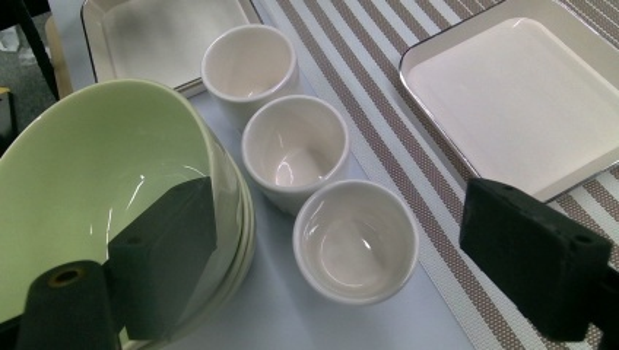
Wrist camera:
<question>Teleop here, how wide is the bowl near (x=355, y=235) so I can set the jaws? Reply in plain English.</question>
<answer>The bowl near (x=355, y=235) has a width of 61 millimeters.</answer>
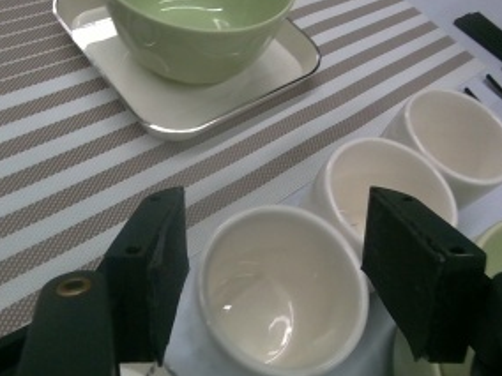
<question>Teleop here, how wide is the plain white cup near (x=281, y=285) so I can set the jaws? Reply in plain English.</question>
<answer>The plain white cup near (x=281, y=285) has a width of 62 millimeters.</answer>
